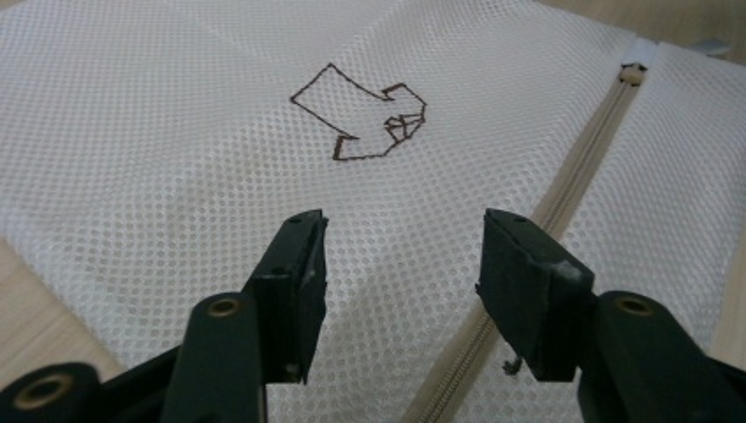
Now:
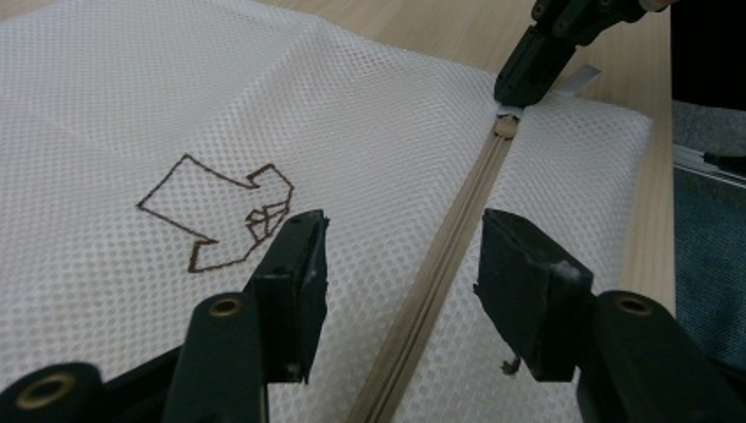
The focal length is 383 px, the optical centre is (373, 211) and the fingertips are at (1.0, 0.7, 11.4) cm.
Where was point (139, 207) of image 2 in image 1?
[292, 100]
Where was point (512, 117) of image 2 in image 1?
[638, 66]
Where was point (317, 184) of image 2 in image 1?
[448, 104]
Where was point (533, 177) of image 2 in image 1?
[660, 121]
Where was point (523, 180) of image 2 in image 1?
[650, 123]
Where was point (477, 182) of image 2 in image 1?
[602, 121]
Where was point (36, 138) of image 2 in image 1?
[197, 40]
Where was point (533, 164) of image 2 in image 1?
[661, 110]
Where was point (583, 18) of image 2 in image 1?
out of view
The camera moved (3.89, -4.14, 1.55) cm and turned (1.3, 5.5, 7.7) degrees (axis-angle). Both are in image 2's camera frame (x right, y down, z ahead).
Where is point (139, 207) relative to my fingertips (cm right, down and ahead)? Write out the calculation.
In image 1: (292, 100)
Lens distortion: small
With the camera's turn undone = (292, 100) rotated by (-1.3, -5.5, -7.7) degrees = (239, 121)
Disparity in x = 239 - 139 = 100 px
Pixels from centre = 239 - 373 = -134 px
Depth = (focal length × move right - pixels from centre × move ahead) / disparity = (383 × 3.89 - (-134) × 1.55) / 100 = (1489.87 - (-207.7)) / 100 = 1697.57 / 100 = 17.0 cm
Right of the camera = (x - centre x) × depth / focal length = (139 - 373) × 17.0 / 383 = -10.4 cm
Down from the camera = (y - centre y) × depth / focal length = (207 - 211) × 17.0 / 383 = -0.2 cm
From the fingertips = (right, down, depth) - fingertips = (-10.4, -0.2, 17.0) - (1.0, 0.7, 11.4) = (-11.4, -0.9, 5.6) cm
Would the fingertips close on that exact spot? no
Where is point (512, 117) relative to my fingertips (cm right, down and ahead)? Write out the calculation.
In image 1: (638, 66)
Lens distortion: small
With the camera's turn undone = (638, 66) rotated by (-1.3, -5.5, -7.7) degrees = (566, 54)
Disparity in y = 54 - 117 = -63 px
Pixels from centre = 54 - 211 = -157 px
Depth = (focal length × move down - pixels from centre × move ahead) / disparity = (383 × (-4.14) - (-157) × 1.55) / (-63) = (-1585.62 - (-243.35)) / (-63) = -1342.27 / (-63) = 21.3 cm
Right of the camera = (x - centre x) × depth / focal length = (512 - 373) × 21.3 / 383 = 7.7 cm
Down from the camera = (y - centre y) × depth / focal length = (117 - 211) × 21.3 / 383 = -5.2 cm
From the fingertips = (right, down, depth) - fingertips = (7.7, -5.2, 21.3) - (1.0, 0.7, 11.4) = (6.7, -5.9, 9.9) cm
Would the fingertips close on that exact spot? no
